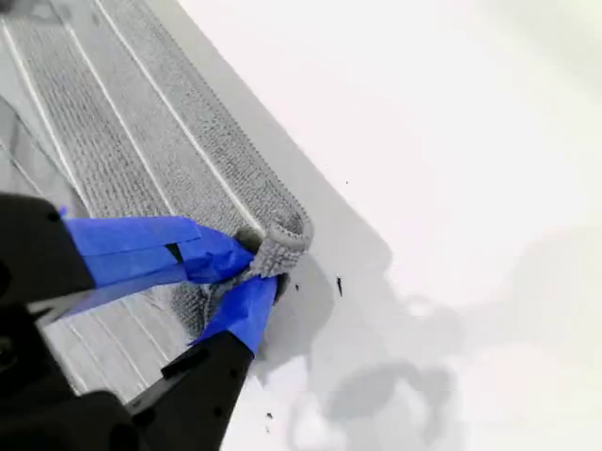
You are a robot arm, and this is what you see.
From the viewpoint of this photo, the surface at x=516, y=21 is 6 inches away.
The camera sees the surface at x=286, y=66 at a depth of 7 inches.
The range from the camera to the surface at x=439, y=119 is 6 inches.
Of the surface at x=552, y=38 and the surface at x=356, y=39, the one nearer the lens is the surface at x=552, y=38.
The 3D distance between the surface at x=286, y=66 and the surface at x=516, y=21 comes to 3 inches.
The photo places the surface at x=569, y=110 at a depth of 6 inches.
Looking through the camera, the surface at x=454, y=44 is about 6 inches away.
